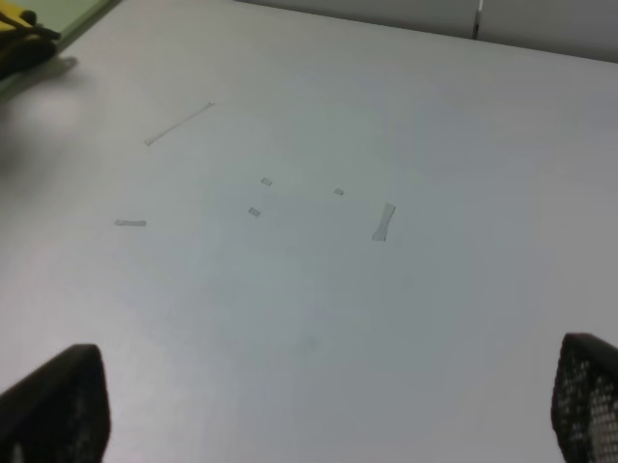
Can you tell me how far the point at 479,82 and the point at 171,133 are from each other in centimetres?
32.7

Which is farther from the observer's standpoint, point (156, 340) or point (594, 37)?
point (594, 37)

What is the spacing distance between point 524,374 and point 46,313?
0.355 m

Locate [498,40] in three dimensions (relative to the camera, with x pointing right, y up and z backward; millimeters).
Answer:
(228, 233, -721)

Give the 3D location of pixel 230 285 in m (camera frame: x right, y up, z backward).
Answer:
(-0.064, -0.042, -0.468)

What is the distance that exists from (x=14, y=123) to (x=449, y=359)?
0.492m

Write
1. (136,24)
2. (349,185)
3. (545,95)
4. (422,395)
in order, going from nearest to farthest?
(422,395), (349,185), (545,95), (136,24)

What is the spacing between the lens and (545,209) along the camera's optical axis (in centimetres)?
50.8

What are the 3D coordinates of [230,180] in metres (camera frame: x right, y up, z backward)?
(-0.075, 0.048, -0.546)

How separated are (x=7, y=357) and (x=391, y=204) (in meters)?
0.325

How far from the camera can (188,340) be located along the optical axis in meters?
0.436

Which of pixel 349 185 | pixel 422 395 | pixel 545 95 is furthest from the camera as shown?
pixel 545 95

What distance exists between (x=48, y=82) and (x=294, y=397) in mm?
473

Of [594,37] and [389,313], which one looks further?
[594,37]

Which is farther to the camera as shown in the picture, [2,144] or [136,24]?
[136,24]

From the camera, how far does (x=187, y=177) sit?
55.2cm

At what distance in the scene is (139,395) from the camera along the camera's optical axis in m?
0.408

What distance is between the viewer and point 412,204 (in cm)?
51.7

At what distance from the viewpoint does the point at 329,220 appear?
0.509 meters

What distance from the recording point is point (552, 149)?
55.7 centimetres

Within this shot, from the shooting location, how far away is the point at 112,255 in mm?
493

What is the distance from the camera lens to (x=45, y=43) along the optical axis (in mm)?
672

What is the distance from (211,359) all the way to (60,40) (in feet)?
1.603
